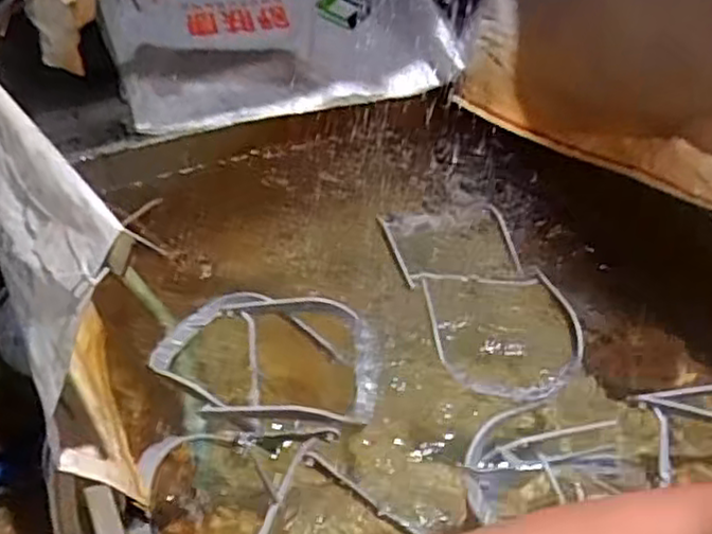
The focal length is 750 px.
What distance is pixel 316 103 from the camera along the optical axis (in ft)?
3.812

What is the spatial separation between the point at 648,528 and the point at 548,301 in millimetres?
584

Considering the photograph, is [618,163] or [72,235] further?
[618,163]

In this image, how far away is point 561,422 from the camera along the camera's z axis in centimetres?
82.4

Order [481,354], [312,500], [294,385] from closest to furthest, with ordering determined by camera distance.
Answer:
1. [312,500]
2. [481,354]
3. [294,385]

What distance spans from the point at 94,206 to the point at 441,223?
573mm

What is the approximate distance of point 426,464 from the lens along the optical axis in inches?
30.06

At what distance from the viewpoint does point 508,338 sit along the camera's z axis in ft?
2.887

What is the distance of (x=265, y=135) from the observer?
114.4 cm

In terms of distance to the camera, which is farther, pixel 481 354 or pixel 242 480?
pixel 481 354

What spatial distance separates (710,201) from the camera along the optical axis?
961 millimetres

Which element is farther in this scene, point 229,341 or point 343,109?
point 343,109

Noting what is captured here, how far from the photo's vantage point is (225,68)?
1.153 m

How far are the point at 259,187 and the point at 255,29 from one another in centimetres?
27.7

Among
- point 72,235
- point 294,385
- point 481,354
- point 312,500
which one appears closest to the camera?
point 72,235

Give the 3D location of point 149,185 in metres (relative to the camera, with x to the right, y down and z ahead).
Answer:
(-0.301, -0.118, 1.093)

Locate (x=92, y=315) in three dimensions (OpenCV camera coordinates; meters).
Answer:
(-0.308, 0.056, 0.875)

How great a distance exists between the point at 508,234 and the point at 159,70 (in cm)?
58.0

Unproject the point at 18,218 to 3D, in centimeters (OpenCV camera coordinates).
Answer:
(-30.1, -4.3, 66.7)

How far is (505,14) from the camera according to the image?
46.21 inches

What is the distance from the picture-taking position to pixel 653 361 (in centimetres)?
94.4

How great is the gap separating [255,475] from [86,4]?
50.7cm

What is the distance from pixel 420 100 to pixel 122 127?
45.6 cm
